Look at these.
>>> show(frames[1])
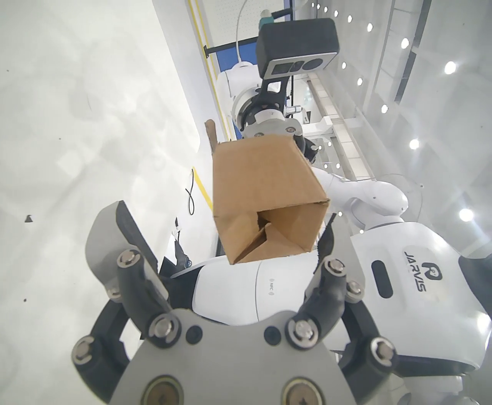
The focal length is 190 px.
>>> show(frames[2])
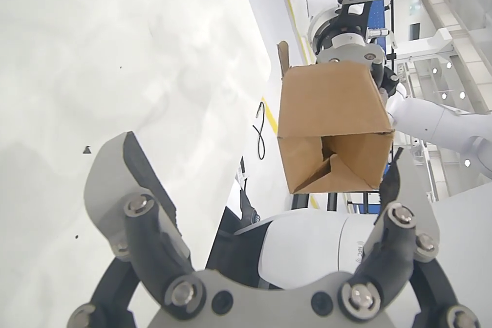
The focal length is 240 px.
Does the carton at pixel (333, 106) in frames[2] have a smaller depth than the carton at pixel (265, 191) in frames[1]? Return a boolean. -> False
